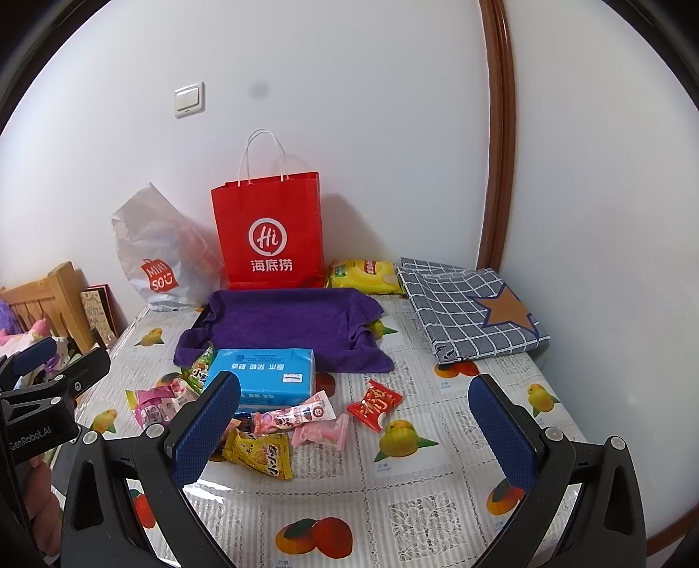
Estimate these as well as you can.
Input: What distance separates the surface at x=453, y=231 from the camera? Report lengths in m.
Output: 0.695 meters
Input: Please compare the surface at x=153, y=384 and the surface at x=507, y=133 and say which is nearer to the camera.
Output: the surface at x=153, y=384
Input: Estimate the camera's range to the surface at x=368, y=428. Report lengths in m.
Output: 0.333 meters
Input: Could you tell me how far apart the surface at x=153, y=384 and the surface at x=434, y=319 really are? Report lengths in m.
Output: 0.534 meters
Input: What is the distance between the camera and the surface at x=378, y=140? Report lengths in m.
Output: 0.564 meters
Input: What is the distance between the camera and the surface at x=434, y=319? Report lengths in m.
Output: 0.481 meters
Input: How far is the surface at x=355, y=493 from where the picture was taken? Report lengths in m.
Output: 0.248 meters
